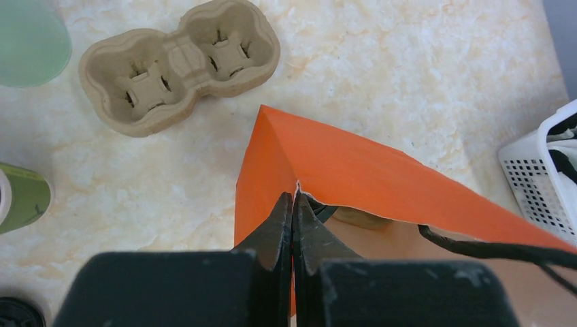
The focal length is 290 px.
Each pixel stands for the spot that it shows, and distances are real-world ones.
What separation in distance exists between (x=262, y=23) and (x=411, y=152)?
0.298 metres

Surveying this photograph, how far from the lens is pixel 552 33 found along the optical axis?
1.912 feet

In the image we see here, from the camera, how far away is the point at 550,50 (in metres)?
0.578

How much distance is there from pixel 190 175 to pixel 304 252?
33.6 centimetres

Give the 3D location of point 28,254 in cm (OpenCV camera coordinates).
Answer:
(-30.2, 10.3, 33.2)

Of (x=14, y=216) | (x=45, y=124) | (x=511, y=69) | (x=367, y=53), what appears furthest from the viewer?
(x=511, y=69)

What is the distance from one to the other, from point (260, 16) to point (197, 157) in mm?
195

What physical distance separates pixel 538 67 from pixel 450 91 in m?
0.222

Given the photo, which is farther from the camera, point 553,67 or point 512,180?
point 553,67

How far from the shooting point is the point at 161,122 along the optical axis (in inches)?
12.39

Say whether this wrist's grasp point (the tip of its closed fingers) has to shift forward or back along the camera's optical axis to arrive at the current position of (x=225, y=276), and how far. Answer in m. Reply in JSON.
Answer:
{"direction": "back", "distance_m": 0.117}

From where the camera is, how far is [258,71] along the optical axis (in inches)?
13.63

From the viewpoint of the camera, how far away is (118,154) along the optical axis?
36.5cm

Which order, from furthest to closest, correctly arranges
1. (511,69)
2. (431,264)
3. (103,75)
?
(511,69)
(103,75)
(431,264)

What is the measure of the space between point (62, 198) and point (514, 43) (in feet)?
2.548

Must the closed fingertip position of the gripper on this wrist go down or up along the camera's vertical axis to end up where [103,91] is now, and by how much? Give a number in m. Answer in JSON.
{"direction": "up", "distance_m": 0.095}

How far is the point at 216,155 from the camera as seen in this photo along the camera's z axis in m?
0.395

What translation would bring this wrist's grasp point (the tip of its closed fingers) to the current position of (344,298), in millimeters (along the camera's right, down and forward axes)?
(5, -5, -119)

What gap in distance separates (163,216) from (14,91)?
0.742ft

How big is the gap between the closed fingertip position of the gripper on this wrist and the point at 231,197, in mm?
261

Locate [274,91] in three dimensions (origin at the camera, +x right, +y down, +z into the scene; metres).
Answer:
(-0.027, -0.104, 0.425)

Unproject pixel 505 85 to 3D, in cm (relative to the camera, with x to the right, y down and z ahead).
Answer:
(39.2, -14.4, 53.8)

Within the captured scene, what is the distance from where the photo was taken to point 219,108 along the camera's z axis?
15.86 inches

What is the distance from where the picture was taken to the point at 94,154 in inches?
14.11

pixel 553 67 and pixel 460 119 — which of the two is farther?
pixel 553 67

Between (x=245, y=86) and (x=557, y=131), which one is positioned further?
(x=557, y=131)

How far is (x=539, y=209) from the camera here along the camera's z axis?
468mm
